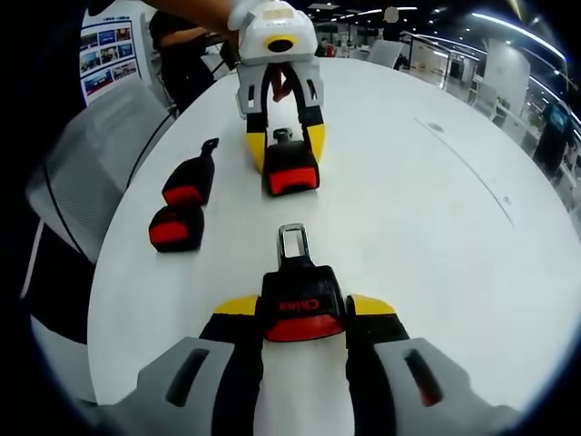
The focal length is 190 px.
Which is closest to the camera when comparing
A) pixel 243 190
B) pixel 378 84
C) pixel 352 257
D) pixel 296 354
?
pixel 296 354

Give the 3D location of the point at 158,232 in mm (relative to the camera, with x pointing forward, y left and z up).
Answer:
(134, 119, -16)

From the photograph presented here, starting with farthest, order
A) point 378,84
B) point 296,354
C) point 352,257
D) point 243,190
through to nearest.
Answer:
point 378,84, point 243,190, point 352,257, point 296,354

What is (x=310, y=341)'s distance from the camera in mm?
108

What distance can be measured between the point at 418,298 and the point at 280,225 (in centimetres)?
13.4

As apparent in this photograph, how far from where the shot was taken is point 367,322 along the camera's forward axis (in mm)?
77

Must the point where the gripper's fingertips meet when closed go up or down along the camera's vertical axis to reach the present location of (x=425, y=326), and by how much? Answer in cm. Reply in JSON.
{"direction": "down", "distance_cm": 2.4}

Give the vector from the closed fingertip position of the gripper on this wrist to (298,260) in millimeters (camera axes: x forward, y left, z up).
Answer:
(1, 3, 30)

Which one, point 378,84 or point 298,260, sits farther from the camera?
point 378,84

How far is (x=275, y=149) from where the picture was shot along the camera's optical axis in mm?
197

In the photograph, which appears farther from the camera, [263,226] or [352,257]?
[263,226]

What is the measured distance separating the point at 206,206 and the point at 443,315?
0.815ft

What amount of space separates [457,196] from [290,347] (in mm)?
252

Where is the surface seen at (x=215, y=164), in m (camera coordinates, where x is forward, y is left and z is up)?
(0.241, 0.111, 0.067)

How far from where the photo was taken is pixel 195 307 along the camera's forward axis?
0.404 feet

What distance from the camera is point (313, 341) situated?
107 millimetres

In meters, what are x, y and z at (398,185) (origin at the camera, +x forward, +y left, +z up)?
(0.197, -0.116, 0.032)

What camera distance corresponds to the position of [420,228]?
0.16 m

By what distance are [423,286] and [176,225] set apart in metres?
0.21

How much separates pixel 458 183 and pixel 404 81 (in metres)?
0.75

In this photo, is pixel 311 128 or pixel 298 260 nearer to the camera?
pixel 298 260

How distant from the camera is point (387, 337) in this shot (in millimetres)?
63

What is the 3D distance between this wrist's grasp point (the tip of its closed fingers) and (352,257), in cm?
5.3

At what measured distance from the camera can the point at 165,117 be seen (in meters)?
0.39

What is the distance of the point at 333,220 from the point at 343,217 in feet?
0.03

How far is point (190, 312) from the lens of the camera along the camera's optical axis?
4.71 inches

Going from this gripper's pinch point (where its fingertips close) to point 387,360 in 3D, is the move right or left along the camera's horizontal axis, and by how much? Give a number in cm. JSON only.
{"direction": "right", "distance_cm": 2.9}
